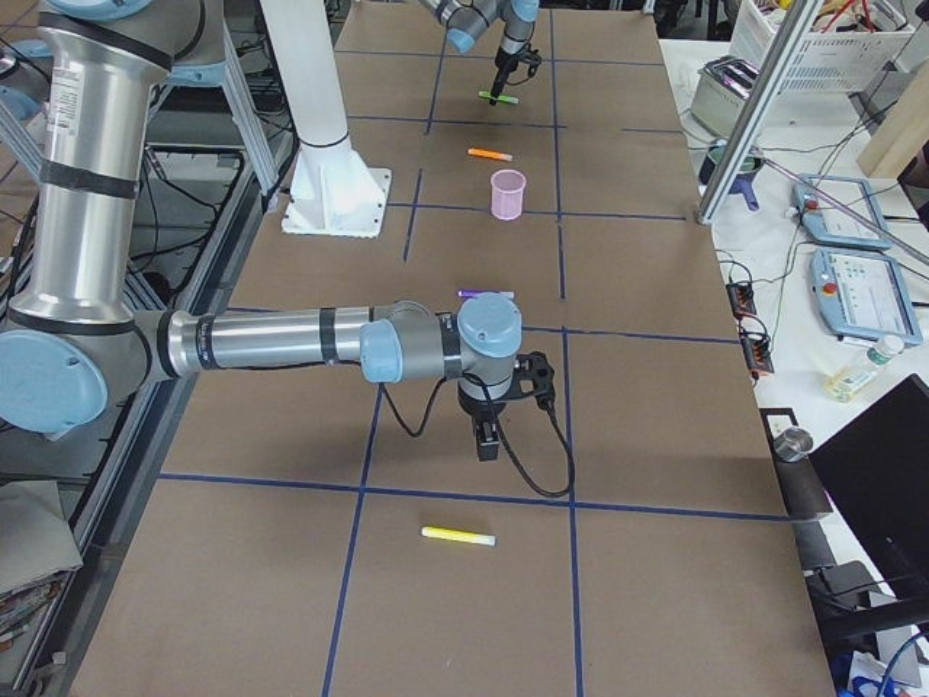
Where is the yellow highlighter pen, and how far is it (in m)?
(436, 533), 0.970 m
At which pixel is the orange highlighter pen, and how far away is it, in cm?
(473, 151), 161.2 cm
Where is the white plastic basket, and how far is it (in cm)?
(846, 45), 184.3 cm
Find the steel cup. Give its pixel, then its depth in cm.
(794, 443), 110.0 cm
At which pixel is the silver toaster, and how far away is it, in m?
(723, 84), 1.770 m
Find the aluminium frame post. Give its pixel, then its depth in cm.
(764, 93), 113.0 cm
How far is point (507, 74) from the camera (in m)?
1.639
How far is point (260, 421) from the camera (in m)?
1.109
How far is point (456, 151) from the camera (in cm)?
162.8
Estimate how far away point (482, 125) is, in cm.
170.7
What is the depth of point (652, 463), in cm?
105.7
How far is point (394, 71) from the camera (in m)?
1.885
